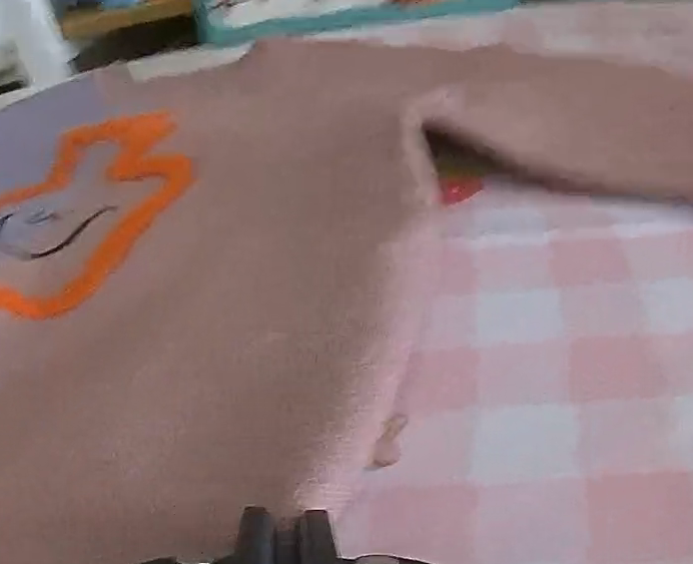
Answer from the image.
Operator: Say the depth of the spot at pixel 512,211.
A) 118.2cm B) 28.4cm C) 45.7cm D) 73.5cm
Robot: B) 28.4cm
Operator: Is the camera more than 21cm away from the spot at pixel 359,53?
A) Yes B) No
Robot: A) Yes
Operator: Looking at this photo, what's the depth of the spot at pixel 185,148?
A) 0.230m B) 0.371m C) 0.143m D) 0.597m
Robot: B) 0.371m
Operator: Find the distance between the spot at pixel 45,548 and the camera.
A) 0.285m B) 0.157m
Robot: B) 0.157m
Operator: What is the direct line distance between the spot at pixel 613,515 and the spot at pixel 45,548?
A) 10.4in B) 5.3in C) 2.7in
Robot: B) 5.3in
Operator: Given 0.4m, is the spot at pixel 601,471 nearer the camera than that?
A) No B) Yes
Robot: B) Yes
